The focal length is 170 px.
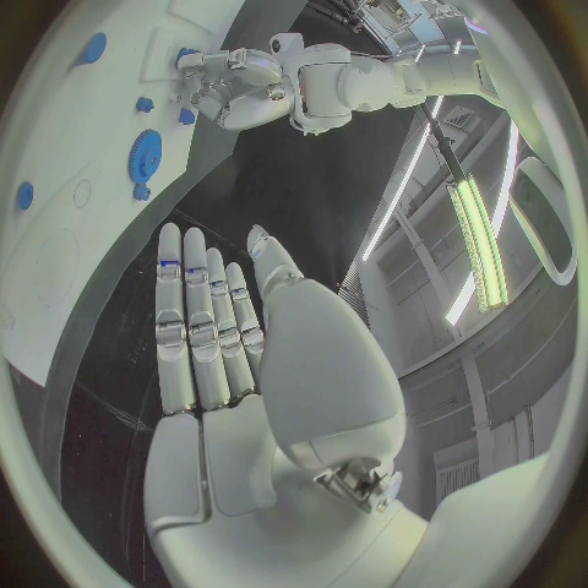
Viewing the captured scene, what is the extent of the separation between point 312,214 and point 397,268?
2.118 meters

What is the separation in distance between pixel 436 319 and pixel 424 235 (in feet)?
3.735

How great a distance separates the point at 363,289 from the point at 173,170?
190.0 cm

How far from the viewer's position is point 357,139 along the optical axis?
0.896 meters

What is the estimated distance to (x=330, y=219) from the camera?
1.054 m

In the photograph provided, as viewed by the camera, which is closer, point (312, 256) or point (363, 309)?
point (312, 256)

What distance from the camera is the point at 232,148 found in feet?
1.927

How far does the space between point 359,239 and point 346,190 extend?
12.80 inches

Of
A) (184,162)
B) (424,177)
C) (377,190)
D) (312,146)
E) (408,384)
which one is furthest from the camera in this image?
(424,177)

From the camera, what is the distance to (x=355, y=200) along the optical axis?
1.058m

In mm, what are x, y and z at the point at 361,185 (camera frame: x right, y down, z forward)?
(533, -629, 1032)

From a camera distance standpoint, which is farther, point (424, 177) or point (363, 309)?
point (424, 177)

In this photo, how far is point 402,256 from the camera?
7.572 ft

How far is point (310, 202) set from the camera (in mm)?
975

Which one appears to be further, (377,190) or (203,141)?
(377,190)

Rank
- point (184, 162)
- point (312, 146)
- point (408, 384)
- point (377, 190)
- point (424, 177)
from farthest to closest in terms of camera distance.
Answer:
point (424, 177)
point (408, 384)
point (377, 190)
point (312, 146)
point (184, 162)

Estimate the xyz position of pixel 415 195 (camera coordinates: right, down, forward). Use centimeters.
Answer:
(232.3, -143.8, 227.8)

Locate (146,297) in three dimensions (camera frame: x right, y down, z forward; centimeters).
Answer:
(-65.5, 1.3, 59.1)

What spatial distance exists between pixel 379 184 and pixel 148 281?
1.580 meters

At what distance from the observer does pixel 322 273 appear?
46.68 inches

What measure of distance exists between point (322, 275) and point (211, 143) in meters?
0.981

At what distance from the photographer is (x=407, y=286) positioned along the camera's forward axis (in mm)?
2272

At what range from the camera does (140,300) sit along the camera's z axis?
0.566 meters
